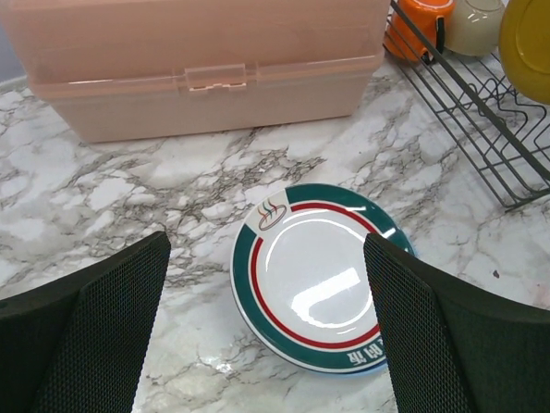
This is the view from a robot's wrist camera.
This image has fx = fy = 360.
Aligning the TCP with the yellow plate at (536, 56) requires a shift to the right.
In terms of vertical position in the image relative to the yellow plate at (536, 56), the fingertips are further down.
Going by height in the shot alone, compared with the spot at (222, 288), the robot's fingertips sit higher.
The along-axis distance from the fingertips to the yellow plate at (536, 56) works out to 253 millimeters.
